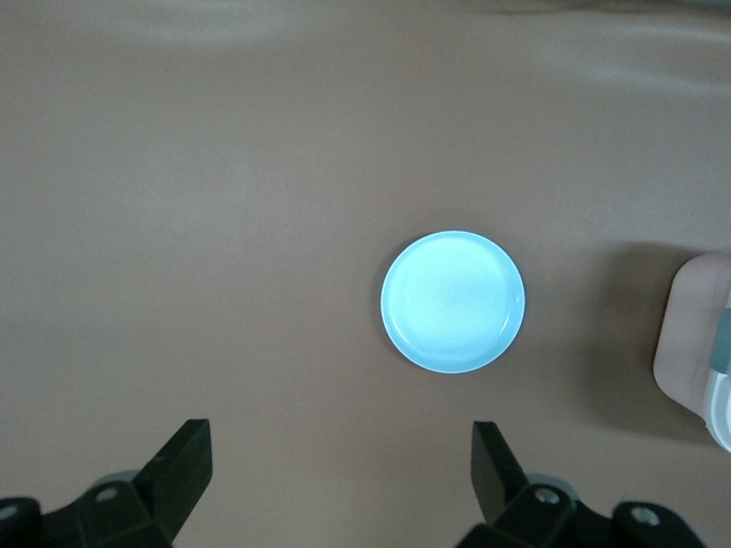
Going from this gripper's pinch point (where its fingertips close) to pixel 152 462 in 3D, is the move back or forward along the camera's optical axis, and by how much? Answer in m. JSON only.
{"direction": "back", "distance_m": 0.043}

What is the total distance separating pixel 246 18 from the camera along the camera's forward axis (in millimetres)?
569

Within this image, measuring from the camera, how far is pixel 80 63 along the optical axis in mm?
576

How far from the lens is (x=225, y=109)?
57.8 cm

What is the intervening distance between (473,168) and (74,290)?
56.1 cm

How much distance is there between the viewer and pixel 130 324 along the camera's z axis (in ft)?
1.97

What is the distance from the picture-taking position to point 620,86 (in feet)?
1.86

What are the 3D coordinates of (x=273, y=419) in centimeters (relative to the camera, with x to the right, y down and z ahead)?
(-13.1, 19.3, 60.6)

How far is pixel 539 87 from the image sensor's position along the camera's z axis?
22.44 inches

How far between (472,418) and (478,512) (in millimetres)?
134

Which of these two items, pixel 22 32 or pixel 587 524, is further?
pixel 22 32

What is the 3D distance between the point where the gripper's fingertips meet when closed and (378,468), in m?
0.49

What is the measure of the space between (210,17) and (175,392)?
0.50m

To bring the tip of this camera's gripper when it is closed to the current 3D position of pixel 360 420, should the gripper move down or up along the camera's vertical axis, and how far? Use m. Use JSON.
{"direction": "down", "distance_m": 0.132}

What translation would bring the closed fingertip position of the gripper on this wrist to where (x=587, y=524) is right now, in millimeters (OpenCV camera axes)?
(61, -5, -63)

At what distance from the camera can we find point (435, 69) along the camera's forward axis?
57.1 cm

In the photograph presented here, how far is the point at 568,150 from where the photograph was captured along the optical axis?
0.57 meters

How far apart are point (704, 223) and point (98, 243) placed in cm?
80.7

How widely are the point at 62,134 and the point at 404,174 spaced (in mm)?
458

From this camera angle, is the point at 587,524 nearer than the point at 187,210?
Yes

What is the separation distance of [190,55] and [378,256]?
0.36 metres

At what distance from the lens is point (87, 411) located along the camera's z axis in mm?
609

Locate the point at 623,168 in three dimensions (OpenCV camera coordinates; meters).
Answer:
(0.332, -0.145, 0.575)

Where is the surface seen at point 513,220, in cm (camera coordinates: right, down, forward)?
(19.0, -7.6, 58.3)
